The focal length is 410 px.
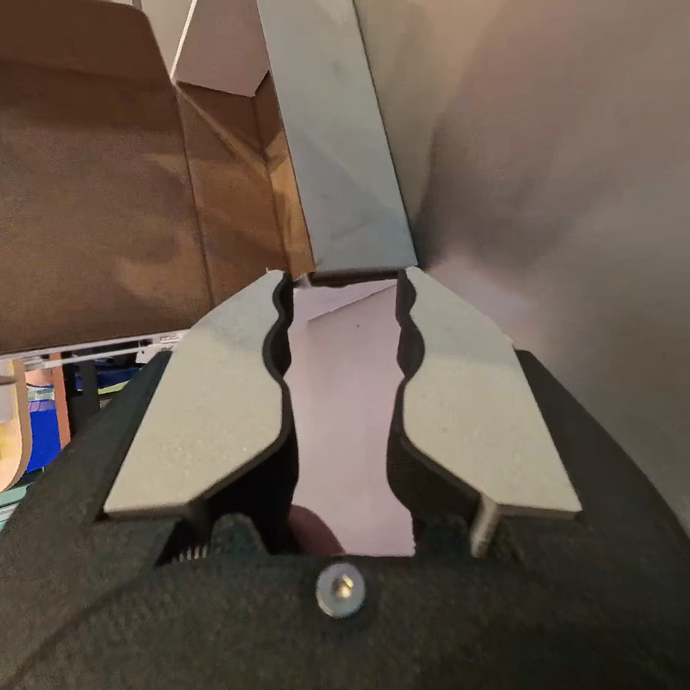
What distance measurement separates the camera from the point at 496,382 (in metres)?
0.085

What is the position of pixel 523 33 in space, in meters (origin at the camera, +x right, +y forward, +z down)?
(0.054, 0.114, -0.095)

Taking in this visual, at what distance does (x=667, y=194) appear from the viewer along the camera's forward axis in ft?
0.315

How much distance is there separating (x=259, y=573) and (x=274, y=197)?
224 mm

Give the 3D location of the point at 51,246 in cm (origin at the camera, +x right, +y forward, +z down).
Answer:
(-13.4, 18.2, -4.6)

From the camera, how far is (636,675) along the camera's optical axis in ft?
0.151

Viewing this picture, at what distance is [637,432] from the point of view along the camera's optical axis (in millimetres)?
113

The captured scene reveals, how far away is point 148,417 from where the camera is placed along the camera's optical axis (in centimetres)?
7.7

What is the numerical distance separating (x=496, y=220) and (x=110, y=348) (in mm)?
906

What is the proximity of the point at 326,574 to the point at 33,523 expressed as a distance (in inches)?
1.74

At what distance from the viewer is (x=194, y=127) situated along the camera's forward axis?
217 millimetres

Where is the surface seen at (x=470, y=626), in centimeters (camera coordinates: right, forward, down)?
(1.4, 4.9, 3.1)

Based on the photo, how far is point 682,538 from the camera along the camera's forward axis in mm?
61

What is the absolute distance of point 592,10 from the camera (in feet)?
0.326

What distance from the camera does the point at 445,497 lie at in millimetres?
69
